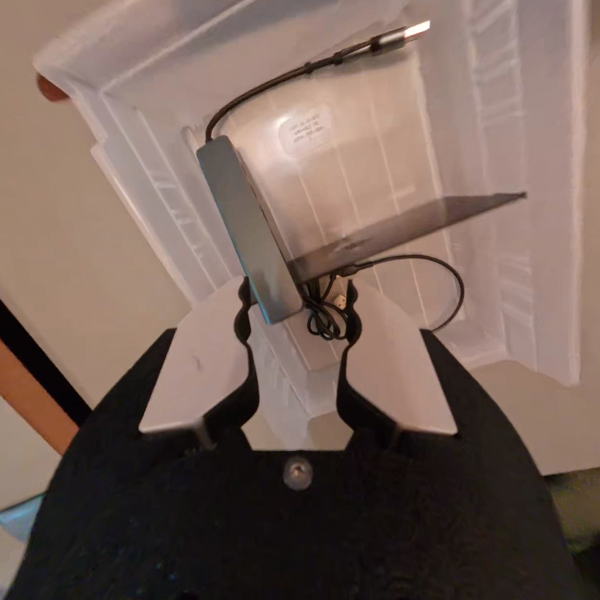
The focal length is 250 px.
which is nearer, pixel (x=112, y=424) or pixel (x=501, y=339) pixel (x=112, y=424)
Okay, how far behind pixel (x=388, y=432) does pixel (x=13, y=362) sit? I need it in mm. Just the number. 201
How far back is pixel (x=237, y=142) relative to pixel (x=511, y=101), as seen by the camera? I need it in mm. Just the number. 68
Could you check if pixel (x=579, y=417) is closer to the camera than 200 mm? Nope.
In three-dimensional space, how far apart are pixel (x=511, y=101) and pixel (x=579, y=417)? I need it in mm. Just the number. 407
